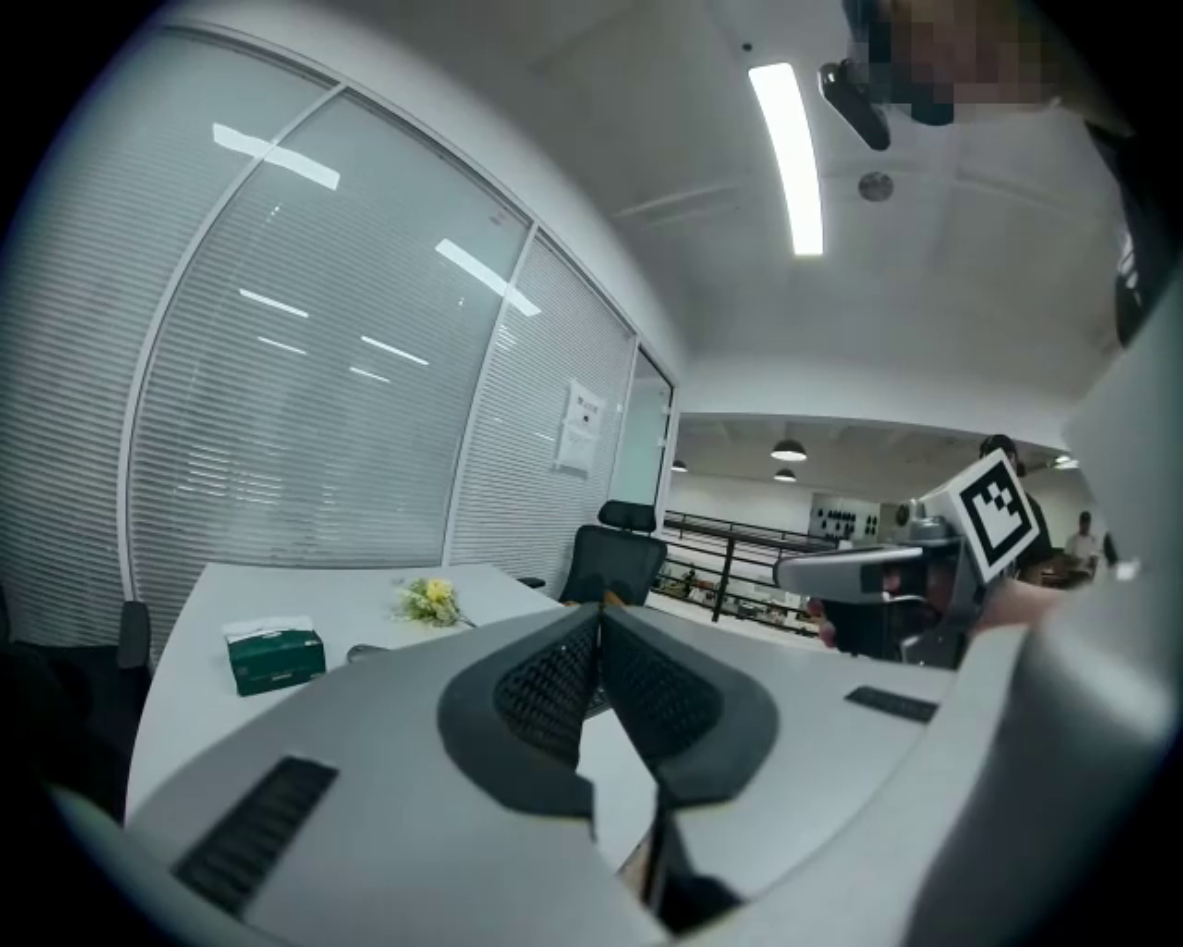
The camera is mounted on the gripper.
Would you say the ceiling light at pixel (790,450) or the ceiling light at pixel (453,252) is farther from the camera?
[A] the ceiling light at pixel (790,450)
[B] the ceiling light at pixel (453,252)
A
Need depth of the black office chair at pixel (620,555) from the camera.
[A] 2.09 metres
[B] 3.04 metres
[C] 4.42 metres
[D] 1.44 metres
D
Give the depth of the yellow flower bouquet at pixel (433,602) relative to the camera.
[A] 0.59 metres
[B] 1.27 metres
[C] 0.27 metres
A
